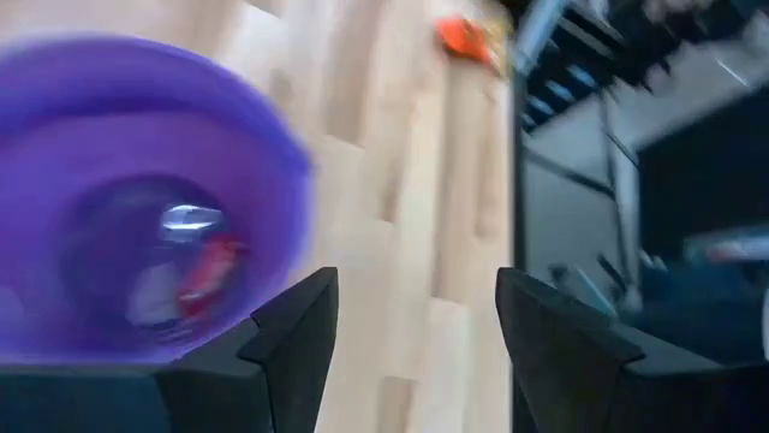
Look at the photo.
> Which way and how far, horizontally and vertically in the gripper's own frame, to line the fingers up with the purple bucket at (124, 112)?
14.9 cm left and 3.9 cm up
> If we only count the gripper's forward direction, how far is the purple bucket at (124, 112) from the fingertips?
11.3 cm
